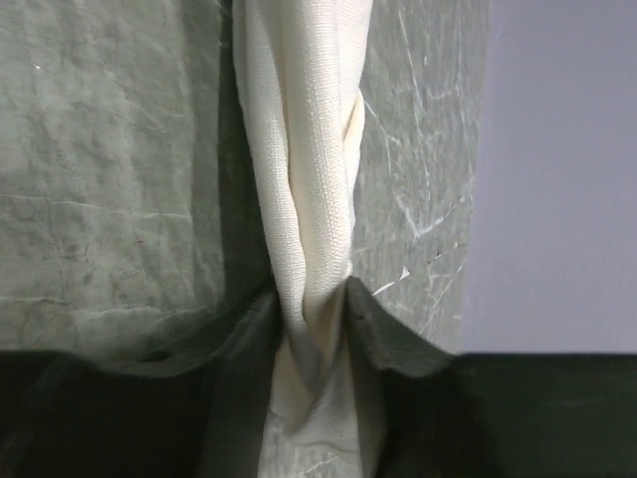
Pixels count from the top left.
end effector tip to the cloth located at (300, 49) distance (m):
0.081
